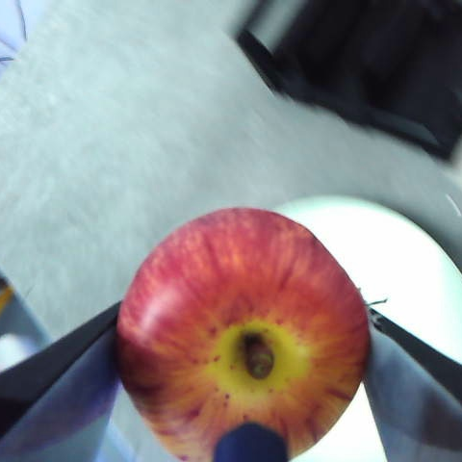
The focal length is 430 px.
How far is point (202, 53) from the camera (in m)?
0.469
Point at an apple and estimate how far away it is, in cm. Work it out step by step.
Pixel: (242, 321)
Opposite edges: (164, 239), (316, 441)
Apparent size = √((316 - 164)² + (441 - 239)²) = 253 px
Actual size ≈ 6.2 cm
Depth = focal length × actual size / apparent size = 430 × 6.2 / 253 = 10.5 cm
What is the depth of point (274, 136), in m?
0.393
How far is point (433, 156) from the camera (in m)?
0.323
